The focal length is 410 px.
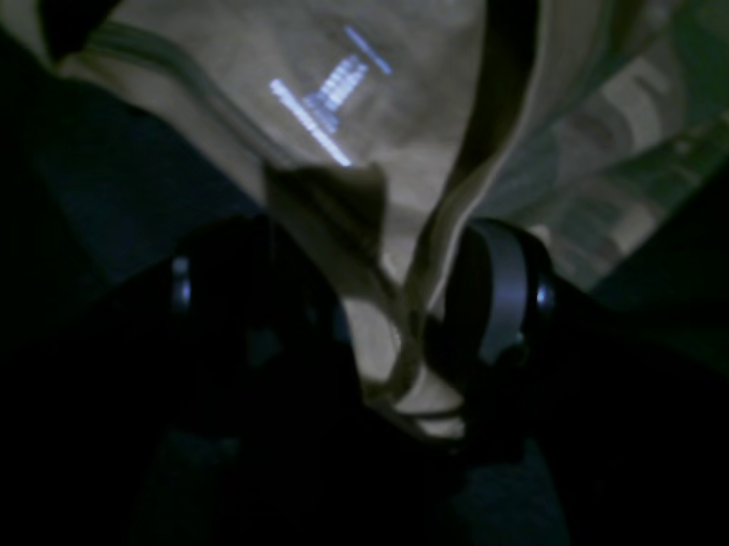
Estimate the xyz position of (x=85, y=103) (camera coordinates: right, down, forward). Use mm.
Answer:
(-105, -64, 153)

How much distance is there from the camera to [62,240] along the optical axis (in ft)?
0.508

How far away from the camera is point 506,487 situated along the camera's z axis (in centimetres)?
12.2

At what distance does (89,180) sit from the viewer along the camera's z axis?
153 millimetres

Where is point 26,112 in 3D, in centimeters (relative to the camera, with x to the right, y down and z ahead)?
(-13.3, -6.3, 15.9)

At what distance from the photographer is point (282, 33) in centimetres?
13.2

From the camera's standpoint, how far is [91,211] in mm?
153

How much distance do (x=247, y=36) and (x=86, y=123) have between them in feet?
0.241

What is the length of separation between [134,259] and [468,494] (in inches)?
5.44

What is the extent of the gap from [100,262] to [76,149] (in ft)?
0.145

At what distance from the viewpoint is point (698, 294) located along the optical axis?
11.8cm

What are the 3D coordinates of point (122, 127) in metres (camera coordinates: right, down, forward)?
(-0.089, -0.054, 0.150)

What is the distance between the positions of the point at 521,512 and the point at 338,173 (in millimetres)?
116

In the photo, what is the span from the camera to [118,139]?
0.493 feet

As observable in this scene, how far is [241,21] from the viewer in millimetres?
133

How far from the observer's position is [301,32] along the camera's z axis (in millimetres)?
132

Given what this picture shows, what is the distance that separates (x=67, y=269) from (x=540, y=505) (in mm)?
181

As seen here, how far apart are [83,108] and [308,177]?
98 mm
